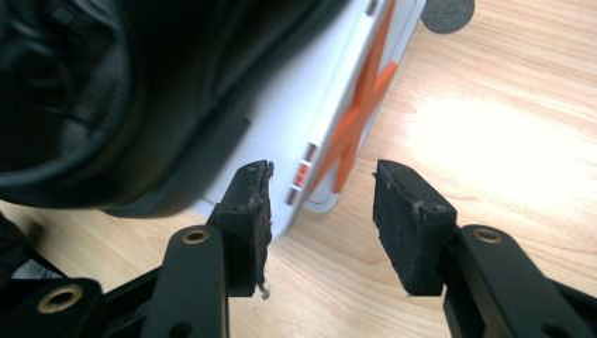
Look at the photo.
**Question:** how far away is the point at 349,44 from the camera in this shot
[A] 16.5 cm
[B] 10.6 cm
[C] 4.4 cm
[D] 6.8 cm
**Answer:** A

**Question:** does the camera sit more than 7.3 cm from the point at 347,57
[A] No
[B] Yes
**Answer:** B

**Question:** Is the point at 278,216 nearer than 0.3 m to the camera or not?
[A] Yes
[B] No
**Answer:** A

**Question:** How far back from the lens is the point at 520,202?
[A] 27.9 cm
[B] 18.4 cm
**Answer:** A

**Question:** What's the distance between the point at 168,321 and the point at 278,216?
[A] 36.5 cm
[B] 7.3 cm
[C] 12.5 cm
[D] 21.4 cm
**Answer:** C

